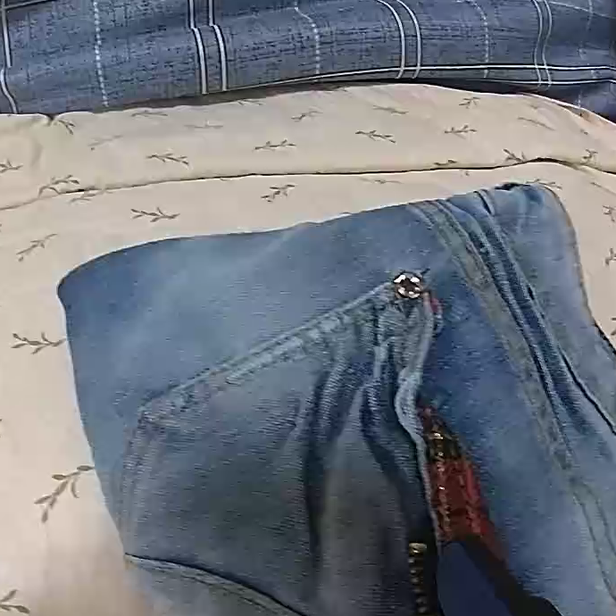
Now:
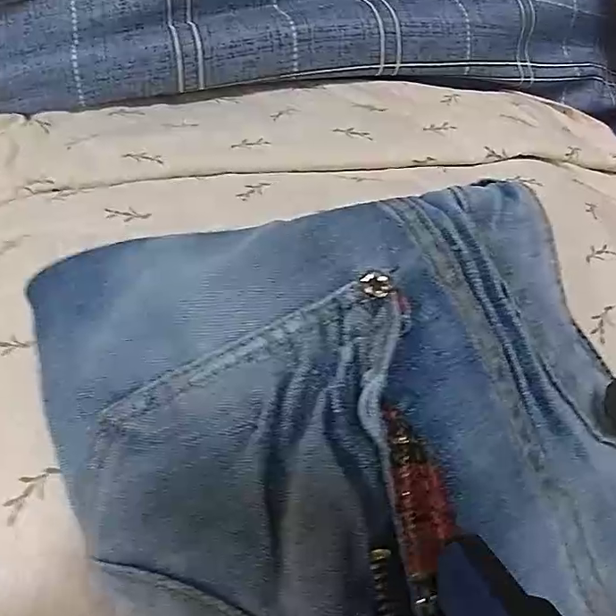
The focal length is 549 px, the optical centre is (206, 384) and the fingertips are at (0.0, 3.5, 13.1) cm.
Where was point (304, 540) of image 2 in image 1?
[342, 535]
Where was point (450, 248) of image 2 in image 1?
[478, 251]
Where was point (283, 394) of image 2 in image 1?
[320, 392]
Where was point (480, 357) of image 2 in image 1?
[509, 357]
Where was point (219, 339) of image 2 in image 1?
[253, 339]
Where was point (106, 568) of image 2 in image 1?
[143, 564]
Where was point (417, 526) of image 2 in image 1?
[452, 520]
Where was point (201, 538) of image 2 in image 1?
[239, 535]
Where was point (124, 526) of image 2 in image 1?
[160, 522]
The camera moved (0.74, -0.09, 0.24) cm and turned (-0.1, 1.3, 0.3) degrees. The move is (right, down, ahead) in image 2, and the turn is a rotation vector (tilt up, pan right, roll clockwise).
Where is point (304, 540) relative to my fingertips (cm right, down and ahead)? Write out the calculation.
Same point in image 1: (342, 535)
Lens distortion: too large to triangulate
Depth: about 13.0 cm
Right of the camera: about 2.4 cm
Down from the camera: about 3.9 cm
Offset = (right, down, depth) - fingertips = (2.4, 3.9, 13.0) - (0.0, 3.5, 13.1) = (2.4, 0.4, -0.1) cm
Would closing now pinch that exact spot? maybe
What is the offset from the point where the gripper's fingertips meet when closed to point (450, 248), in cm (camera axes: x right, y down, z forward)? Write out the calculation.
Same point in image 1: (478, 251)
Lens distortion: too large to triangulate
Depth: about 17.4 cm
Right of the camera: about 8.5 cm
Down from the camera: about -4.7 cm
Offset = (right, down, depth) - fingertips = (8.5, -4.7, 17.4) - (0.0, 3.5, 13.1) = (8.5, -8.2, 4.3) cm
Would closing now pinch that exact spot? no
